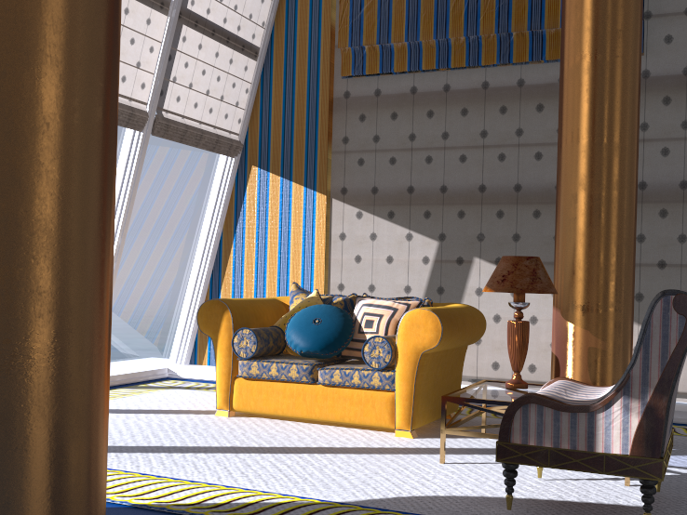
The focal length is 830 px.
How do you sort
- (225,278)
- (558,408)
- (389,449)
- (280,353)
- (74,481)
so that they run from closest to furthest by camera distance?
(74,481) < (558,408) < (389,449) < (280,353) < (225,278)

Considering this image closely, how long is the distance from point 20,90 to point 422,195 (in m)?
6.39

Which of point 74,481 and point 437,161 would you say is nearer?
point 74,481

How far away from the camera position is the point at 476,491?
3848 mm

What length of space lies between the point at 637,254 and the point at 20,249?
6192mm

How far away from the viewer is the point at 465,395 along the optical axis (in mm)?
10061

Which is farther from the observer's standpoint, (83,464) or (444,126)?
(444,126)

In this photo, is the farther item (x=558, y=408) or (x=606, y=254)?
(x=606, y=254)

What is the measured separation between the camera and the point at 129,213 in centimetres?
689

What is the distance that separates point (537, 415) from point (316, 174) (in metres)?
4.75

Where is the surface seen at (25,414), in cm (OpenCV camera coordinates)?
(-45, 22, 116)

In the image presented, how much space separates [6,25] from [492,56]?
6410 mm

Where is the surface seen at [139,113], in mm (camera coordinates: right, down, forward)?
(-1637, -1151, 6659)

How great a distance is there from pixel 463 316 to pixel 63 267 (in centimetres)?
447

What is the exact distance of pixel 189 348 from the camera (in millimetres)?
8269

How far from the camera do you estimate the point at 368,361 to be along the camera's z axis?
5.24m

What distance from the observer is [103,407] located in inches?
52.2

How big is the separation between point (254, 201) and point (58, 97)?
6.92m

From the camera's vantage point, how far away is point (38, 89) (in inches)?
46.2

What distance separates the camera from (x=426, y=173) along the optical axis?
292 inches

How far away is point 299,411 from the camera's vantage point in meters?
5.47

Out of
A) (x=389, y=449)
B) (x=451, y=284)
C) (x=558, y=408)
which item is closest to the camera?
(x=558, y=408)

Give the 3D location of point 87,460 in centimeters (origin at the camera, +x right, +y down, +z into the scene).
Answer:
(-39, 31, 126)
